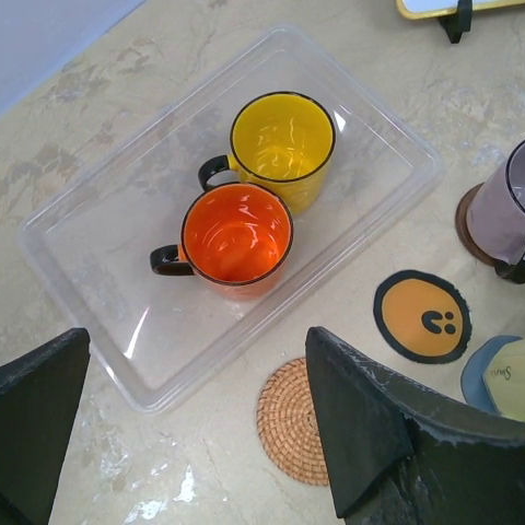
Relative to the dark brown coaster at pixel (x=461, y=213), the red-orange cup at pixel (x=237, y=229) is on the left in the image.
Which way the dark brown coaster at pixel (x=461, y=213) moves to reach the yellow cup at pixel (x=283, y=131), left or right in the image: left.
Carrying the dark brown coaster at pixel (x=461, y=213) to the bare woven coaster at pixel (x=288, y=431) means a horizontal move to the left in the frame.
